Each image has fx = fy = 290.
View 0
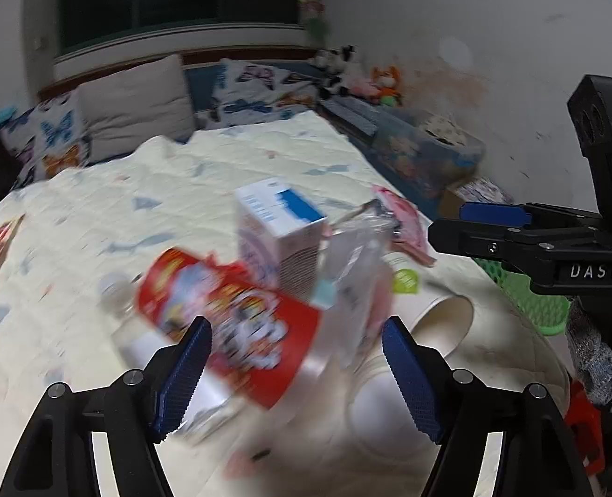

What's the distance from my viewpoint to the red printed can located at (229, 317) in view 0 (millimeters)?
147 millimeters
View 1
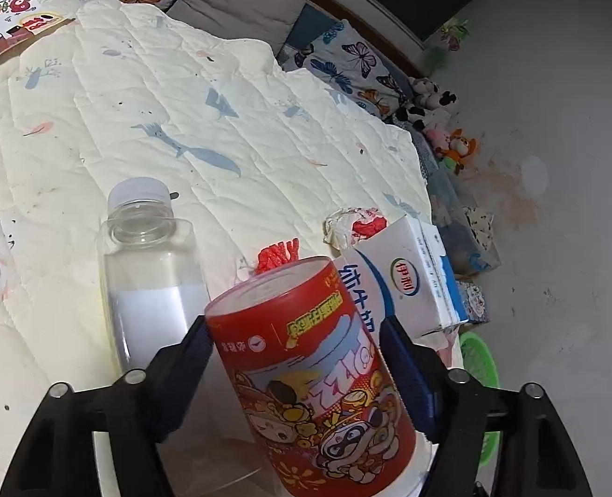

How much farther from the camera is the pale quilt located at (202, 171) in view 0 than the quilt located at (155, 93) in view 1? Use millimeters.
216 millimeters
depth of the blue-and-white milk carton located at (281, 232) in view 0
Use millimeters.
179 millimeters
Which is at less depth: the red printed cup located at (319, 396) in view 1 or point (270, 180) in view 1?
the red printed cup located at (319, 396) in view 1
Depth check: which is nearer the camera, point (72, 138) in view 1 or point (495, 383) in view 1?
point (72, 138) in view 1
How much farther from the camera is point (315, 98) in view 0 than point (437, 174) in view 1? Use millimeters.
433 millimeters
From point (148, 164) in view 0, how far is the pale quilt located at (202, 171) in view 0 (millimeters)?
118 millimeters
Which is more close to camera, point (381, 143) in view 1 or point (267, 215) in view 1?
point (267, 215) in view 1
